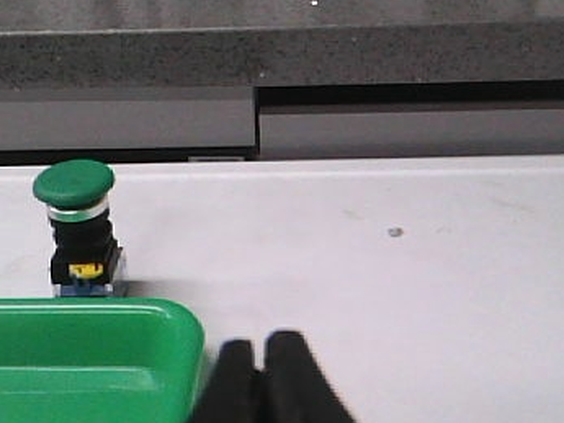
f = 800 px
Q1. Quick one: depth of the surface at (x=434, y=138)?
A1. About 549 mm.

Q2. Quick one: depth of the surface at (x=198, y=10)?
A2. About 531 mm.

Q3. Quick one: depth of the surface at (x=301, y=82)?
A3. About 511 mm.

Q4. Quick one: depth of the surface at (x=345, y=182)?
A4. About 522 mm.

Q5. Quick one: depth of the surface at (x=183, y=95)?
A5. About 535 mm.

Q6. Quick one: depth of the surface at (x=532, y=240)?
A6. About 458 mm.

